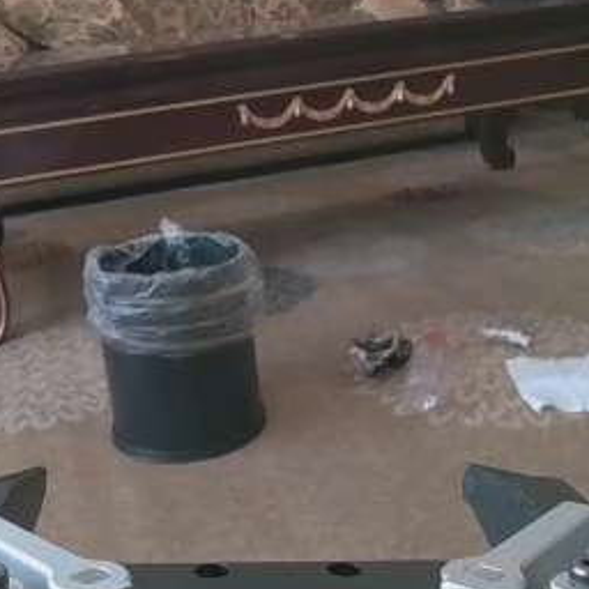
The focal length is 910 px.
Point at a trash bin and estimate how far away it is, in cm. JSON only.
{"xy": [173, 297], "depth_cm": 116.1}
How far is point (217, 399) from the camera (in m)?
1.218
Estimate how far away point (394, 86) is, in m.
1.808
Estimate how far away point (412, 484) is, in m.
1.108
